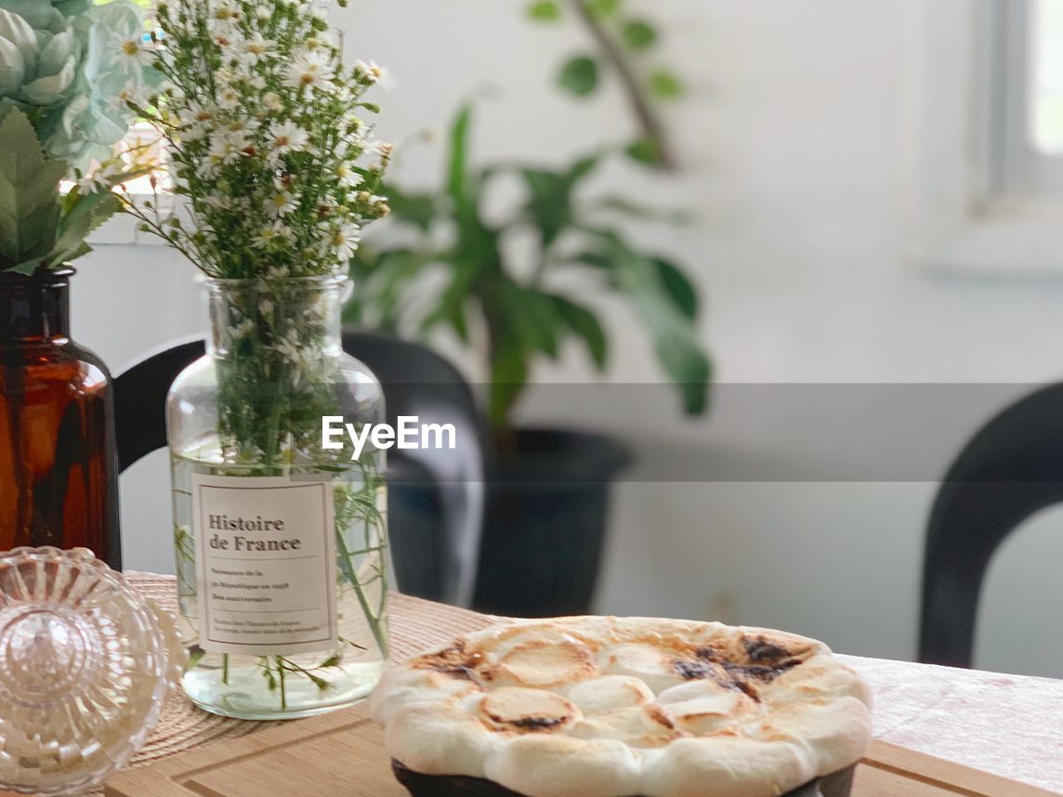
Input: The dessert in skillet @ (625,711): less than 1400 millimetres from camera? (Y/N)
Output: Y
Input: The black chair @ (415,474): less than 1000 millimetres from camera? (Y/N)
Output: N
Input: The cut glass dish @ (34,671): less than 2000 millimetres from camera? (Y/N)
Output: Y
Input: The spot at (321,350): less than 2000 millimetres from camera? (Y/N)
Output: Y
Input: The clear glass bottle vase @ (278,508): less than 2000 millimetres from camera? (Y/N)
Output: Y
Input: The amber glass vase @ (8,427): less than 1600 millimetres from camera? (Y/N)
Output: Y
